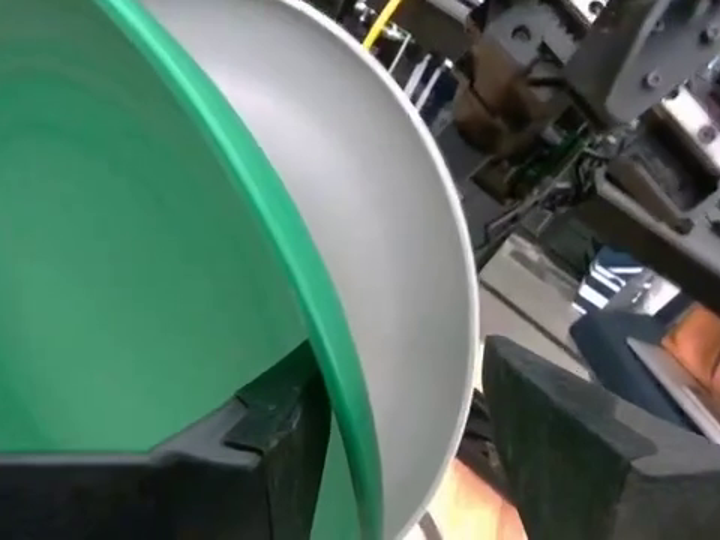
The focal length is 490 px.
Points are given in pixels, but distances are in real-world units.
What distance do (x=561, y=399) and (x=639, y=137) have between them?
0.519ft

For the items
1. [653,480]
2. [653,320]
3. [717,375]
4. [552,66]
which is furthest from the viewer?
[653,320]

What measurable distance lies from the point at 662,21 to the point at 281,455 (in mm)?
181

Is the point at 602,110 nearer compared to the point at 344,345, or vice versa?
the point at 344,345

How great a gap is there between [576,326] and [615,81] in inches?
48.15

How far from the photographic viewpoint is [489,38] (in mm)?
201

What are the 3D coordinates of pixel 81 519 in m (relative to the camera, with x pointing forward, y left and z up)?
(0.036, 0.021, -0.019)

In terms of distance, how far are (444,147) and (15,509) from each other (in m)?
0.30

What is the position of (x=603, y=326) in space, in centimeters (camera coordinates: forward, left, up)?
(123.2, -61.7, -14.3)

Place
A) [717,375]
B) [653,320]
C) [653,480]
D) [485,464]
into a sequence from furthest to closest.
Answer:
[653,320] > [717,375] > [485,464] > [653,480]

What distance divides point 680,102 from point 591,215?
534 millimetres

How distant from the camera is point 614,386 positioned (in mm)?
1148

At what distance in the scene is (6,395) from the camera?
0.18m

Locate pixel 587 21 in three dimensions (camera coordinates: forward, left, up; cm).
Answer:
(18.8, -8.8, 9.6)

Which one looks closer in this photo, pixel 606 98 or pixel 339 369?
pixel 339 369

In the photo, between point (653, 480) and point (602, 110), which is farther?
point (602, 110)

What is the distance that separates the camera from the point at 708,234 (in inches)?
26.95

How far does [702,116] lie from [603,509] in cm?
17.7

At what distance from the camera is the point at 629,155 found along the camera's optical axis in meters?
0.19

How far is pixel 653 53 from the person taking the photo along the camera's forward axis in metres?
0.16

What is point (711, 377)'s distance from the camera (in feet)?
3.87

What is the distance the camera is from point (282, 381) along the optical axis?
0.261 ft

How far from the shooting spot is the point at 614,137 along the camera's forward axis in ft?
0.61
